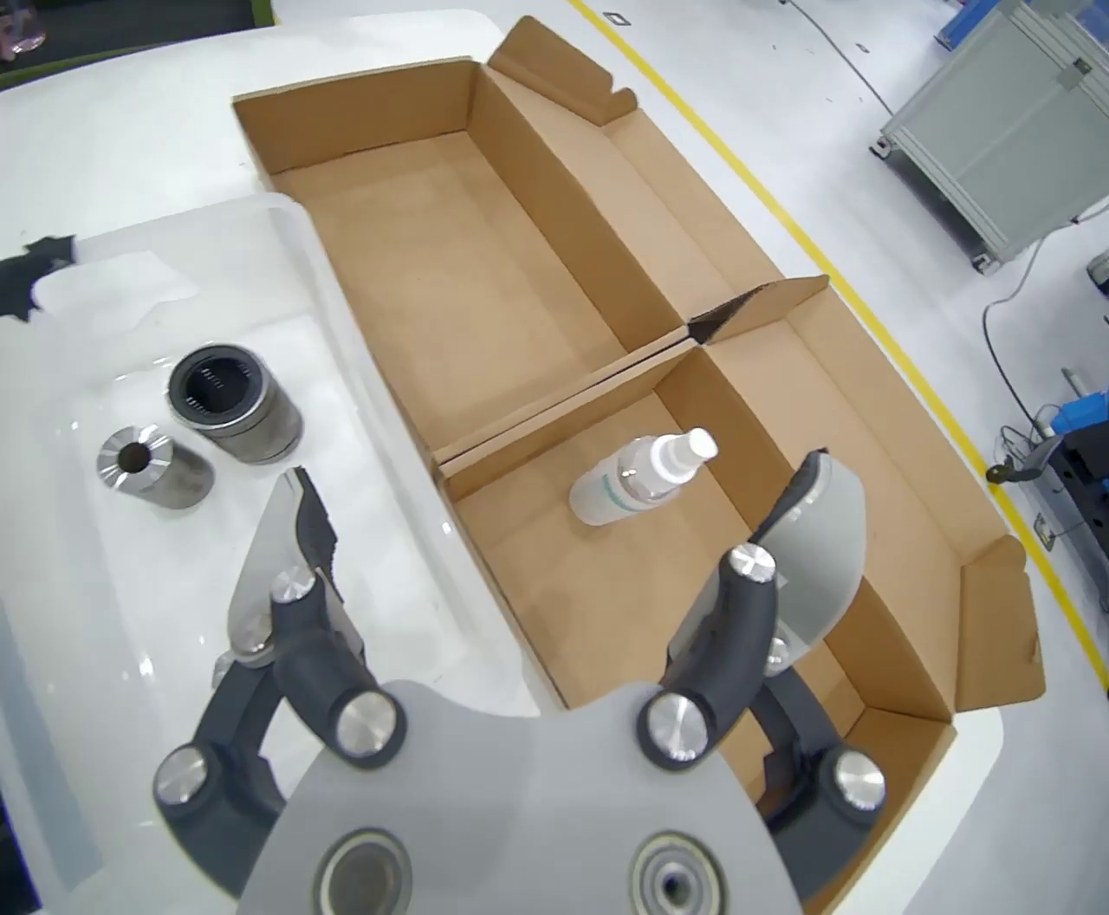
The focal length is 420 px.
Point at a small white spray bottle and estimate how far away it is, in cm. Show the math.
Location: (644, 477)
Opposite edges: (625, 445), (660, 505)
Span in pixels = sqrt((660 - 625)^2 + (505 - 445)^2) = 69 px
Actual span ≈ 3.8 cm
Distance = focal length * actual span / span in pixels = 420 * 3.8 / 69 = 23.1 cm
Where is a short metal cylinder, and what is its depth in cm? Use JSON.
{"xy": [153, 463], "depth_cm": 21.6}
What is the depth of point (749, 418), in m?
0.295
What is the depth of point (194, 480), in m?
0.244
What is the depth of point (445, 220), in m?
0.370
